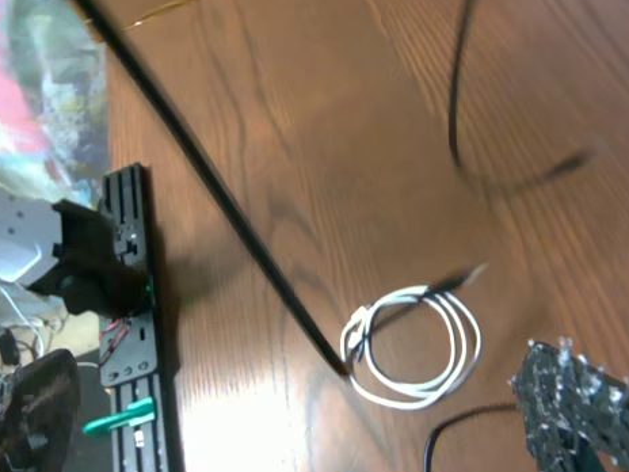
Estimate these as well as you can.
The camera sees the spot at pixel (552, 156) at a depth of four hundred eighty-five millimetres.
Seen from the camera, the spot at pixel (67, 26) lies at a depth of seven hundred seventy-five millimetres.
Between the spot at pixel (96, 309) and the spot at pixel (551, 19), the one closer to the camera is the spot at pixel (96, 309).
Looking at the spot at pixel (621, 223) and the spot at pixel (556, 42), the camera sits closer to the spot at pixel (621, 223).
